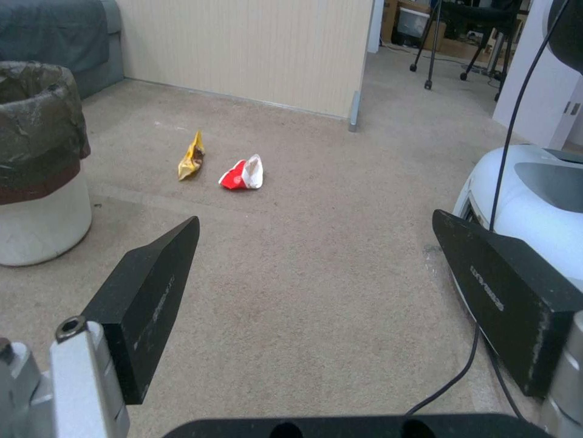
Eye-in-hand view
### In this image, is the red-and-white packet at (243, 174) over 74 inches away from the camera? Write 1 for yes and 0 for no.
0

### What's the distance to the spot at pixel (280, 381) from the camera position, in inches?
20.0 inches

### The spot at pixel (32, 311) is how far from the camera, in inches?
21.5 inches

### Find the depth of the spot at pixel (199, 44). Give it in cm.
147.7 centimeters

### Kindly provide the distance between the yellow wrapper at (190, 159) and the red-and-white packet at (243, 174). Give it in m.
0.197 meters

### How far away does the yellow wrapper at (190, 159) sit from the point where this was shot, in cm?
97.8 centimeters

